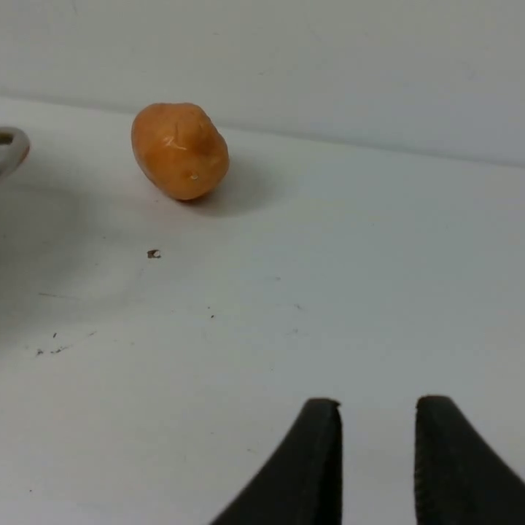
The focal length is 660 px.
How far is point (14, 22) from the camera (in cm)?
57.1
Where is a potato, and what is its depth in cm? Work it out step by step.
Location: (178, 143)
Edges: (149, 105), (208, 191)
Span in the image = sqrt((208 - 149)^2 + (191 - 105)^2) = 104 px
Actual span ≈ 7.4 cm
Depth = focal length * actual span / span in the image = 660 * 7.4 / 104 = 47.0 cm
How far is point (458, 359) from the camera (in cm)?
37.1
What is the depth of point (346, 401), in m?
0.335
